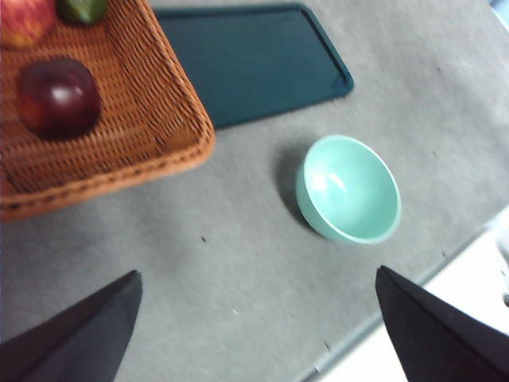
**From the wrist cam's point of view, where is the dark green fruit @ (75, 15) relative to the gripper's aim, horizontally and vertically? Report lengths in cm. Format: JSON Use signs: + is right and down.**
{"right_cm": -17.3, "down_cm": -10.6}

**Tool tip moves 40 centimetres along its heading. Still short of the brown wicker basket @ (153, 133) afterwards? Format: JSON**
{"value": false}

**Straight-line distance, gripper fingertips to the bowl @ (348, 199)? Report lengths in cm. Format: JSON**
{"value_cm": 32.7}

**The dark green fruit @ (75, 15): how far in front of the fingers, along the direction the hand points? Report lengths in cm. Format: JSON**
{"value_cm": 26.6}

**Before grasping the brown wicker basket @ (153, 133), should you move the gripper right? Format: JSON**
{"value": false}

